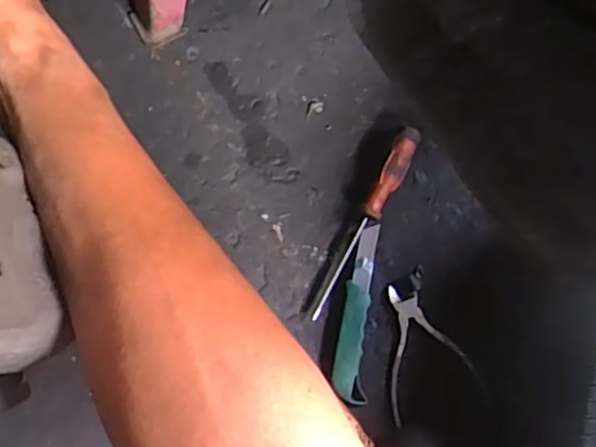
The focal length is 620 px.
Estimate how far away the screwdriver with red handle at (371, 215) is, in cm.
67.1
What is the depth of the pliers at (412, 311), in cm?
65.6
